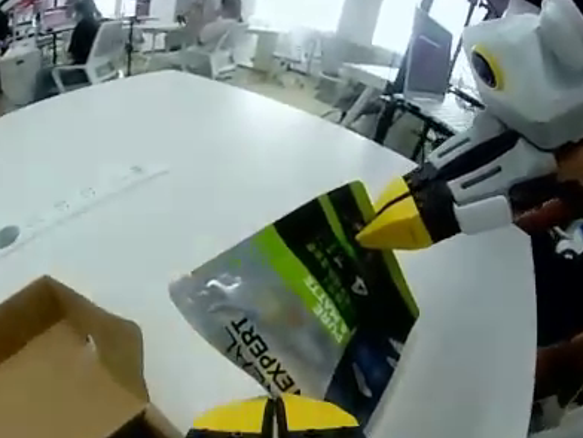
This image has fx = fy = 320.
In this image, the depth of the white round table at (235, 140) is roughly 0.550 m.
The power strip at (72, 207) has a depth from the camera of 0.327 m.
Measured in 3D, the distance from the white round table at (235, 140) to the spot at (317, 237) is 0.412 m.
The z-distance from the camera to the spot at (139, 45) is 3.476 m.
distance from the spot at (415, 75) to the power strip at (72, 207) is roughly 0.764 m
